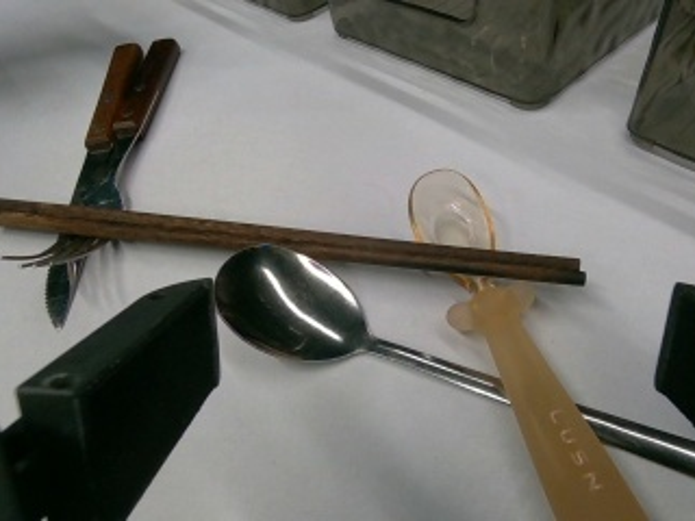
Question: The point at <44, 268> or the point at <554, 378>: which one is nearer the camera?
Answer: The point at <554, 378>.

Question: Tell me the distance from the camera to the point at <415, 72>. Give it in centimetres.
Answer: 24.3 centimetres.

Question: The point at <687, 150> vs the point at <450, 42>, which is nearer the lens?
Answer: The point at <687, 150>.

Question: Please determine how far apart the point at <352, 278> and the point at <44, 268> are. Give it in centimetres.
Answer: 13.3 centimetres.

